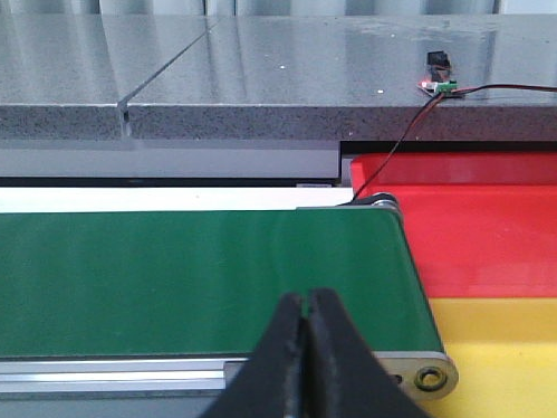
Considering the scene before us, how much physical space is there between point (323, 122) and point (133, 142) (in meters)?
0.20

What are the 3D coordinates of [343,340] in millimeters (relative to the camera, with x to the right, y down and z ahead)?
(11, 22, 91)

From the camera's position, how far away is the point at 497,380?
13.37 inches

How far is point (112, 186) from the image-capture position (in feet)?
2.05

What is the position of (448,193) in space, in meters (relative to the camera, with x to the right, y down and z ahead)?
(0.178, -0.016, 0.570)

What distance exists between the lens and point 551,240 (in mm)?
485

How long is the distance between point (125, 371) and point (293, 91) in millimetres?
389

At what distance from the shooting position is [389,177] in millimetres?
587

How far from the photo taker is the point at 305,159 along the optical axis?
594 millimetres

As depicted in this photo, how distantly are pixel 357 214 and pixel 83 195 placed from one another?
0.34 meters

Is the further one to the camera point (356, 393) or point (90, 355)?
point (90, 355)

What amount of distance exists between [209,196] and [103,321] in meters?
0.30

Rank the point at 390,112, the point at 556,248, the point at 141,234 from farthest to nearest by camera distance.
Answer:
the point at 390,112 > the point at 556,248 > the point at 141,234

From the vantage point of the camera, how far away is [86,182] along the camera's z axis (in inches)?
24.59

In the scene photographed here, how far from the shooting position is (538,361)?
35.1 cm

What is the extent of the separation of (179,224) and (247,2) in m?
0.91

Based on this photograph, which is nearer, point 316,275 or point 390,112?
point 316,275

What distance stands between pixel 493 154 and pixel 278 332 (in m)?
0.53

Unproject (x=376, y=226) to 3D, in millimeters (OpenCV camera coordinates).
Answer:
(68, 12, 380)

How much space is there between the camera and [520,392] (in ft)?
1.08

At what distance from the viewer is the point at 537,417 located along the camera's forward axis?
31.5cm

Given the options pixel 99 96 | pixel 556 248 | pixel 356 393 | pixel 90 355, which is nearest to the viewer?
pixel 356 393

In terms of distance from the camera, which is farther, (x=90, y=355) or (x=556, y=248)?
(x=556, y=248)
